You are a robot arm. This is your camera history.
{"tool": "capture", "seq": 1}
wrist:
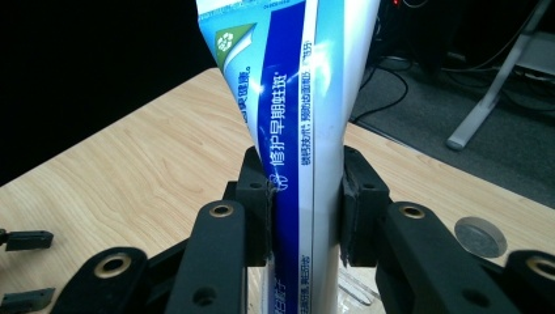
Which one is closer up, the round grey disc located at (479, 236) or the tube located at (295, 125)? The tube
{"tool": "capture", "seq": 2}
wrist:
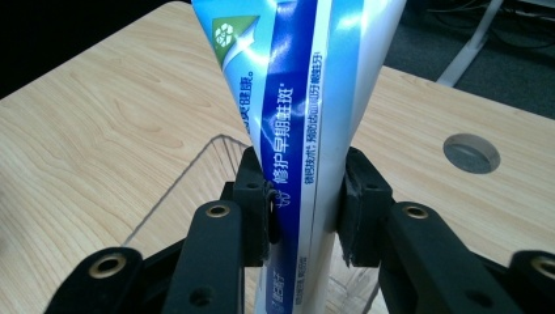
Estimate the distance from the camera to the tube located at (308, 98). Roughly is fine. 8 cm
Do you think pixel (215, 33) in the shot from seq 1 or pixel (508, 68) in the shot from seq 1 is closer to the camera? Pixel (215, 33) in the shot from seq 1
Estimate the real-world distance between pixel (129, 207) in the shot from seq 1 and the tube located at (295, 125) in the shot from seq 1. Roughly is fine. 36 cm
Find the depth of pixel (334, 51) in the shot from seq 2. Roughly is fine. 7 cm
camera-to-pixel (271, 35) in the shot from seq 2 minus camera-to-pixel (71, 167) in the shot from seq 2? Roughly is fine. -24 cm
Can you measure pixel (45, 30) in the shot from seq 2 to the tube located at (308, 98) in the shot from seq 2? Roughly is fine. 72 cm
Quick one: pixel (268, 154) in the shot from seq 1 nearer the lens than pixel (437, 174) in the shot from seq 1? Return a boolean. True
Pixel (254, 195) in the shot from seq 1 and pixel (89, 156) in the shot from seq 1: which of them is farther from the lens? Pixel (89, 156) in the shot from seq 1
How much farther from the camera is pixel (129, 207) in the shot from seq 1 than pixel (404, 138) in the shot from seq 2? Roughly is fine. 8 cm
